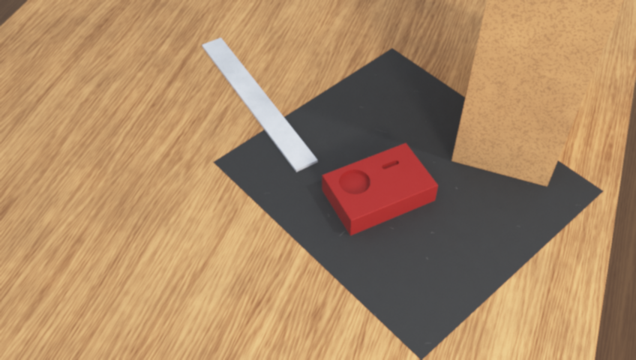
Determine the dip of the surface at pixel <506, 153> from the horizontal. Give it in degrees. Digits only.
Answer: 90
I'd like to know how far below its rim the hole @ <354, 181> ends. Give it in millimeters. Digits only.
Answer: 6
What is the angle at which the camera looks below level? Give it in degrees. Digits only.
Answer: 51
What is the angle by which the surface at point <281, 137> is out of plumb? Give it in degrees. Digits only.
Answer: 90
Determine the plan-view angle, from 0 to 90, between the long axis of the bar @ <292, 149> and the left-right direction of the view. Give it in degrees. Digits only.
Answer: 59
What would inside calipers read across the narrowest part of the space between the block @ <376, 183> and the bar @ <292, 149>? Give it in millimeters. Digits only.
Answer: 34
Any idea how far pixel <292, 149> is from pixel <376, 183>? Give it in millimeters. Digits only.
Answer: 103
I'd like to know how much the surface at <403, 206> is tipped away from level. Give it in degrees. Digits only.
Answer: 90
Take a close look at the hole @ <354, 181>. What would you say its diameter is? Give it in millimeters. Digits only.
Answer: 30
